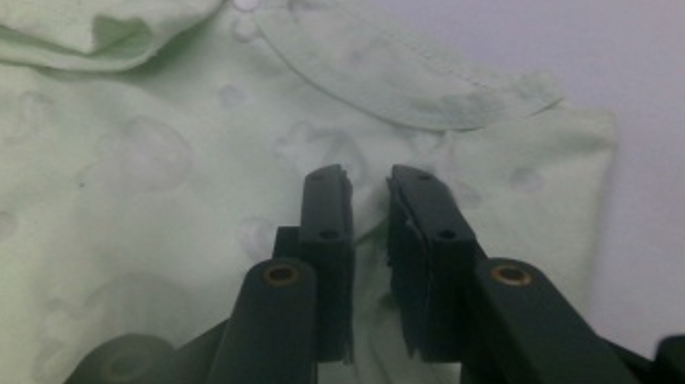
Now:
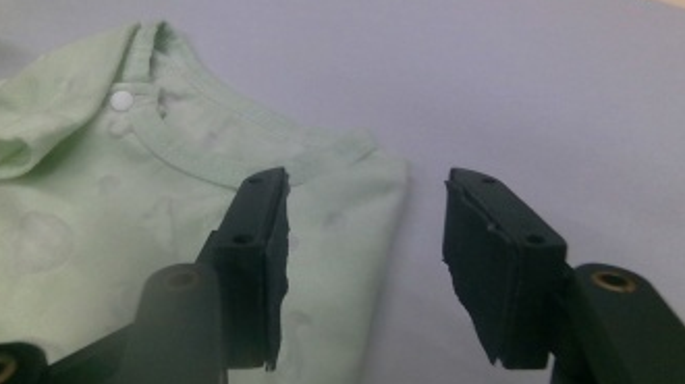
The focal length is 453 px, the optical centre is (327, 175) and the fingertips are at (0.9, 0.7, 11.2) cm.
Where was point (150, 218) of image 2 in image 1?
[287, 145]
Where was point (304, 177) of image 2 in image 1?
[483, 120]
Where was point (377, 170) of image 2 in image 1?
[577, 121]
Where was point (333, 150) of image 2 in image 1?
[513, 92]
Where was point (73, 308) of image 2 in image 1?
[197, 242]
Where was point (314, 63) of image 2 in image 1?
out of view
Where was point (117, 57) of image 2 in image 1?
out of view
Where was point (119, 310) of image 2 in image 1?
[254, 252]
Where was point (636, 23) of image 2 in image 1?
out of view
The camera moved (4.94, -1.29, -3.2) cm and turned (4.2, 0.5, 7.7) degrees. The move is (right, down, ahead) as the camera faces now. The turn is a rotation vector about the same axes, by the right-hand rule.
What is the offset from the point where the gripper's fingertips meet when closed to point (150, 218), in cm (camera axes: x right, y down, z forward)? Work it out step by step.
Same point in image 1: (287, 145)
Lens distortion: small
Without the rotation = (287, 145) rotated by (-4.2, -0.5, -7.7) degrees = (282, 184)
Parallax in x = 282 - 150 = 132 px
Pixels from centre = 282 - 327 = -45 px
Depth = (focal length · move right - pixels from centre · move ahead) / parallax = (453 · 4.94 - (-45) · (-3.2)) / 132 = (2237.82 - 144) / 132 = 2093.82 / 132 = 15.9 cm
Right of the camera = (x - centre x) · depth / focal length = (150 - 327) · 15.9 / 453 = -6.2 cm
Down from the camera = (y - centre y) · depth / focal length = (218 - 175) · 15.9 / 453 = 1.5 cm
Offset = (right, down, depth) - fingertips = (-6.2, 1.5, 15.9) - (0.9, 0.7, 11.2) = (-7.1, 0.8, 4.7) cm
Would the fingertips close on that exact spot? no
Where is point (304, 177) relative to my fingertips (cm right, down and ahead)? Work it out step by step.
Same point in image 1: (483, 120)
Lens distortion: small
Without the rotation = (483, 120) rotated by (-4.2, -0.5, -7.7) degrees = (471, 134)
Parallax in x = 471 - 304 = 167 px
Pixels from centre = 471 - 327 = 144 px
Depth = (focal length · move right - pixels from centre · move ahead) / parallax = (453 · 4.94 - 144 · (-3.2)) / 167 = (2237.82 - (-460.8)) / 167 = 2698.62 / 167 = 16.2 cm
Right of the camera = (x - centre x) · depth / focal length = (304 - 327) · 16.2 / 453 = -0.8 cm
Down from the camera = (y - centre y) · depth / focal length = (177 - 175) · 16.2 / 453 = 0.1 cm
Offset = (right, down, depth) - fingertips = (-0.8, 0.1, 16.2) - (0.9, 0.7, 11.2) = (-1.7, -0.6, 5.0) cm
Would the fingertips close on that exact spot? no
